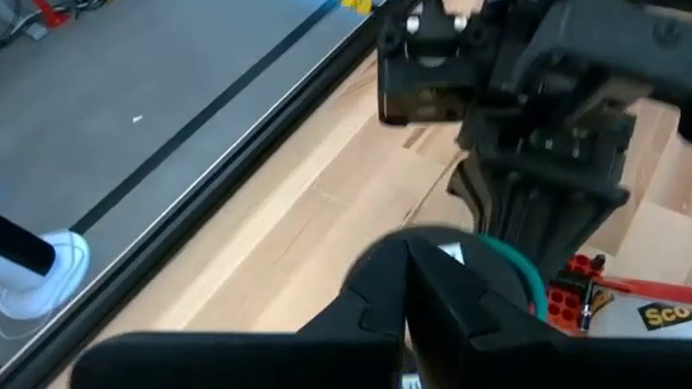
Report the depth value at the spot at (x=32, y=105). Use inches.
79.4
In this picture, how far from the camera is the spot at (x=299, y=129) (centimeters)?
38.4
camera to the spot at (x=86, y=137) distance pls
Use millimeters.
1779
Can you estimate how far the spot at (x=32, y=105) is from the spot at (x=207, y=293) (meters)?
2.276
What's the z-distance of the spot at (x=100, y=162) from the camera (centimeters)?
166.3
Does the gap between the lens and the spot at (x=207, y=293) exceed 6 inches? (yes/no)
Yes.
